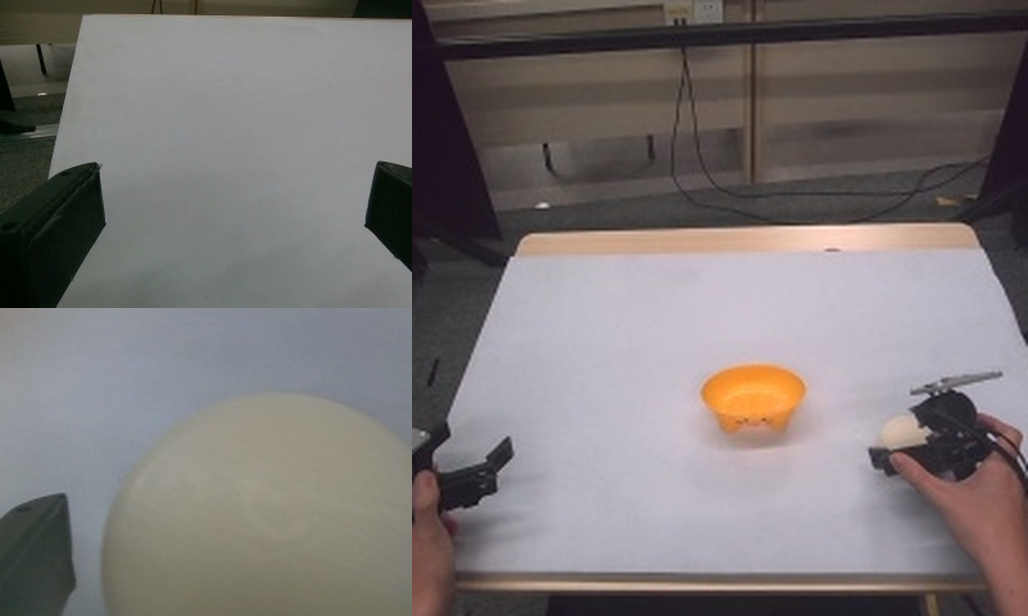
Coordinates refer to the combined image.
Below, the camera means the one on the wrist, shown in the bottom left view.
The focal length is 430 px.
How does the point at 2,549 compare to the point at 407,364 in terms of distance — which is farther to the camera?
the point at 407,364

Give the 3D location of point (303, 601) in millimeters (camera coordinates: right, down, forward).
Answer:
(14, 20, 60)

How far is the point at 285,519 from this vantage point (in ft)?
0.249

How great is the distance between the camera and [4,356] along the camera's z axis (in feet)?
0.469

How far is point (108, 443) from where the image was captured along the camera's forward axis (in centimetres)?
12.8

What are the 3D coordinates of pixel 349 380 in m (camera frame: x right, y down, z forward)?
(0.040, -0.023, 0.122)

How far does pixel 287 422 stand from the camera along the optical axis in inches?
3.29

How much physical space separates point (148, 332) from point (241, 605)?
0.328 feet

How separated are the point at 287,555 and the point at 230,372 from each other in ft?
0.255

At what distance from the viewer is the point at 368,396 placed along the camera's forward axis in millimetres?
120

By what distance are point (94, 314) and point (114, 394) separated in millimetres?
30

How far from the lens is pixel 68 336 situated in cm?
14.1

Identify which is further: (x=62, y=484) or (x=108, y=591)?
(x=62, y=484)

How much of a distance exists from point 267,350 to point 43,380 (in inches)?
2.77

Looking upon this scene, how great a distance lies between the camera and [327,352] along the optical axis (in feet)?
0.413

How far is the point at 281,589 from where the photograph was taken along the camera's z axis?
61 mm

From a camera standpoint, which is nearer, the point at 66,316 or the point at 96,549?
the point at 96,549
